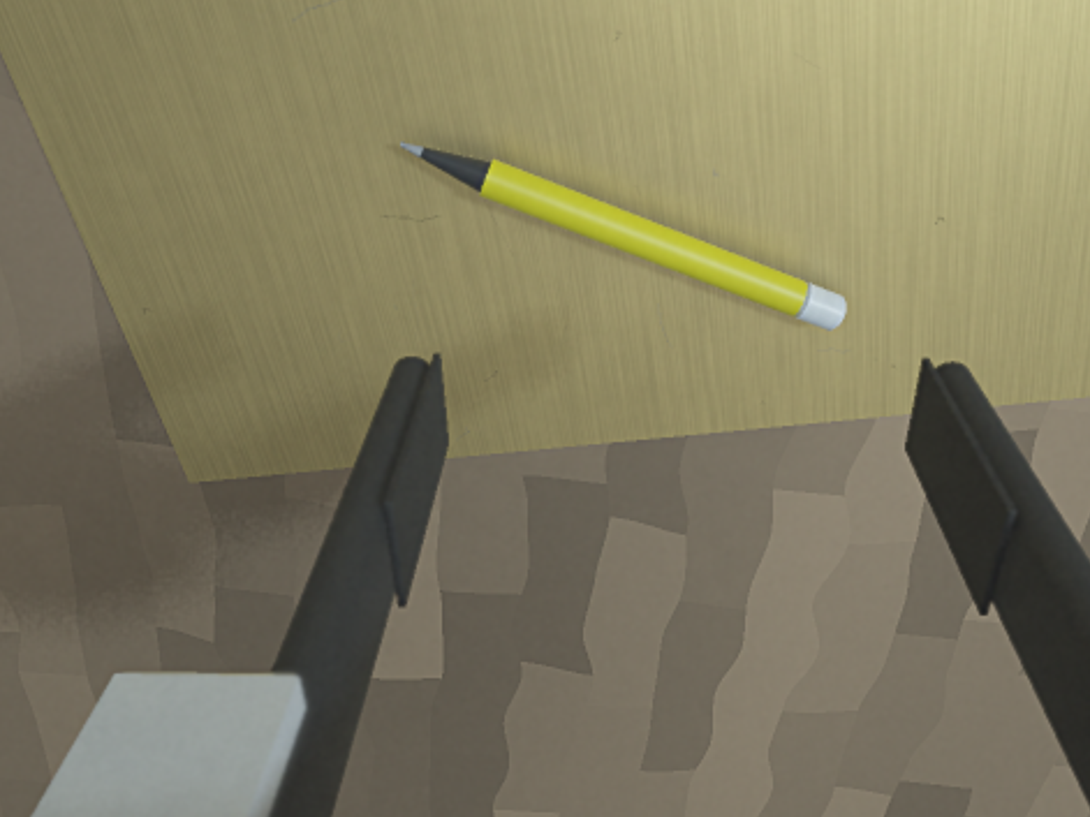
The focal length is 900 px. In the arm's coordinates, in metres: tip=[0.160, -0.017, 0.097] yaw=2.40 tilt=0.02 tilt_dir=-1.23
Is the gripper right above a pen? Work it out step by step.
Pen: at (639, 237)
Going straight down, the gripper lands at: (663, 218)
Offset right in the picture ≈ -0.006 m
Offset up in the picture ≈ -0.001 m
Picture right, in the arm's axes = (cos(yaw), sin(yaw)) = (cos(2.40), sin(2.40)) = (-0.737, 0.675)
Picture up, in the arm's axes = (-sin(yaw), cos(yaw)) = (-0.675, -0.737)
Move = offset right × picture right + offset up × picture up = -0.006 × (-0.737, 0.675) + (-0.001) × (-0.675, -0.737) = (0.005, -0.003) m
Target = tip + move = (0.160, -0.017) + (0.005, -0.003) = (0.165, -0.020) m
Length of the move = √(0.005² + (-0.003)²) = 0.006 m
Lined up (within 0.02 m)? 0.006 < 0.02, so yes
